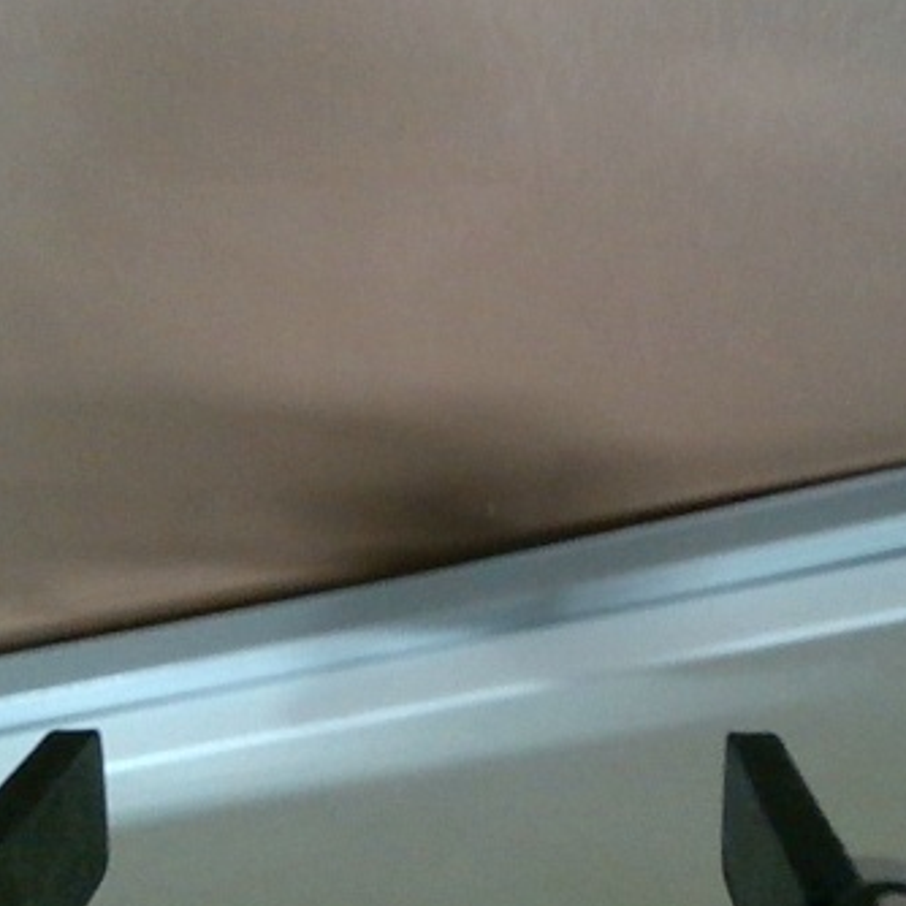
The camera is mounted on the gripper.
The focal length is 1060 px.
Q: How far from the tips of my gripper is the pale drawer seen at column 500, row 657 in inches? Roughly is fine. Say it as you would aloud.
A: one inch
